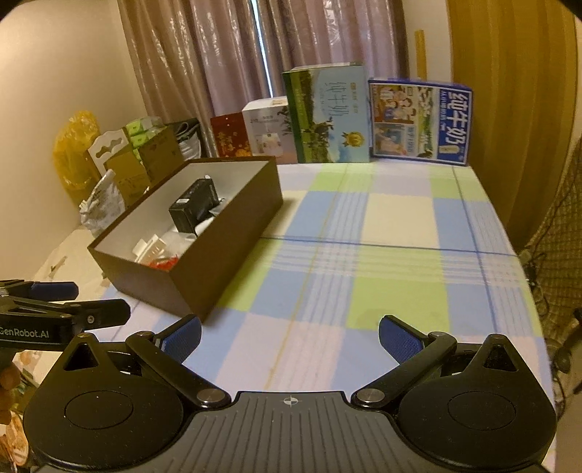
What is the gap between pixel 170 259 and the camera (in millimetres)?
496

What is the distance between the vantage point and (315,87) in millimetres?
584

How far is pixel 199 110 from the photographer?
1.581 m

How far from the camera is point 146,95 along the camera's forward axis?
159.5cm

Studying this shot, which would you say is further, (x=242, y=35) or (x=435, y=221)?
(x=242, y=35)

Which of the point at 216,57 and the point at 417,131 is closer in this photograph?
the point at 417,131

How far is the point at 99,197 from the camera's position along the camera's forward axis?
104.7 centimetres

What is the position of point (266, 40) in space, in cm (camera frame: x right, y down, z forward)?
(-13.2, -119.1, 119.1)

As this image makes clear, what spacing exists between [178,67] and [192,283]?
1786 mm

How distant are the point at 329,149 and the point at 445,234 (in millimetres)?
394

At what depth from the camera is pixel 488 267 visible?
1.233ft

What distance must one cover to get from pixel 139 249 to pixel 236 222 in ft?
0.807

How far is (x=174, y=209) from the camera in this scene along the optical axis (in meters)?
0.520

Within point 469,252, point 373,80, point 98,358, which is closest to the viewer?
point 98,358

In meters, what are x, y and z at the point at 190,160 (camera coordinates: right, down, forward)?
(-0.249, -0.227, 0.622)

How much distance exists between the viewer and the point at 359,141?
0.664 meters

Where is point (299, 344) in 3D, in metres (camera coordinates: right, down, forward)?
(0.012, 0.122, 0.347)

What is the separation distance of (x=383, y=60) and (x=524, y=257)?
1.230 meters

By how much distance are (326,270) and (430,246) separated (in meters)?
0.193

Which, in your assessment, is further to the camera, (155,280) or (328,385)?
(155,280)

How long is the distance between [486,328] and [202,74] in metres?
1.885

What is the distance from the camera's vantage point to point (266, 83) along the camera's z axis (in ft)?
4.640

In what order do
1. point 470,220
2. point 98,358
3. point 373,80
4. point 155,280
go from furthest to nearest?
point 373,80 > point 470,220 > point 155,280 > point 98,358
